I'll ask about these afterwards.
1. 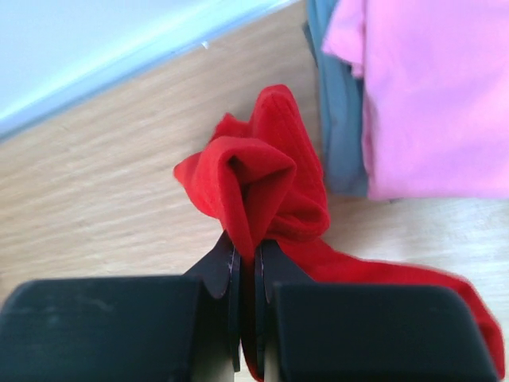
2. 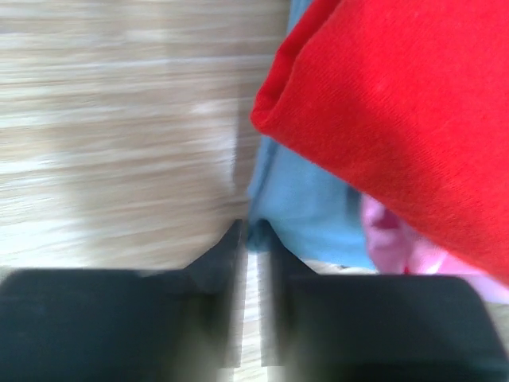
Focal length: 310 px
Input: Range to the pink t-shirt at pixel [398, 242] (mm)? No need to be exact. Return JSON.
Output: {"result_mm": 121}
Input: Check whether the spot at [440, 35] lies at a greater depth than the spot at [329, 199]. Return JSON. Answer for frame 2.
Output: {"result": false}
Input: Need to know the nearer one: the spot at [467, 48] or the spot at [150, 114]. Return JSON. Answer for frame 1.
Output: {"result": "spot at [467, 48]"}
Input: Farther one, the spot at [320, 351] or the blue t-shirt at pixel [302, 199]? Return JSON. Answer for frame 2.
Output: {"result": "blue t-shirt at pixel [302, 199]"}
